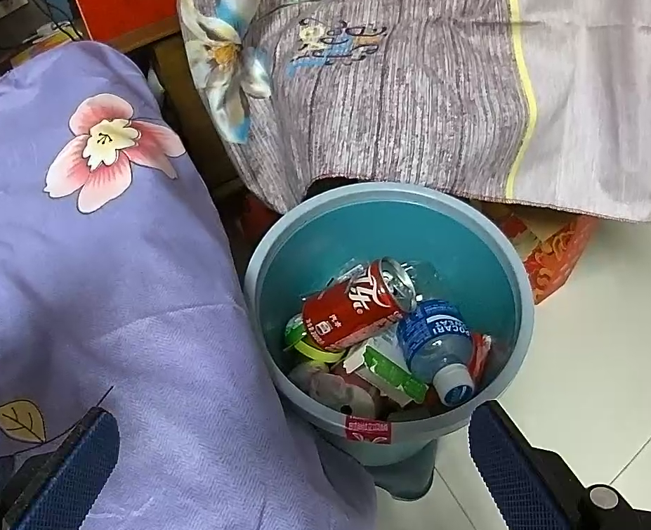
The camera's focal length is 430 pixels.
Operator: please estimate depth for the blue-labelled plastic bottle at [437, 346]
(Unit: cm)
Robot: The camera is 34.3 cm from the blue-labelled plastic bottle at [437, 346].
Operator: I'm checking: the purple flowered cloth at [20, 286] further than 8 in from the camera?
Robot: yes
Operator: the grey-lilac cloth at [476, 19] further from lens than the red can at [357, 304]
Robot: yes
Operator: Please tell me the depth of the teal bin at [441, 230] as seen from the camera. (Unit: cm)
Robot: 39.8 cm from the camera.
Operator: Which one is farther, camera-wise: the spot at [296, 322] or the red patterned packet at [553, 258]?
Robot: The red patterned packet at [553, 258] is the farther one.
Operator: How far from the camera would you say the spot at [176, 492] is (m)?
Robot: 0.184 m.
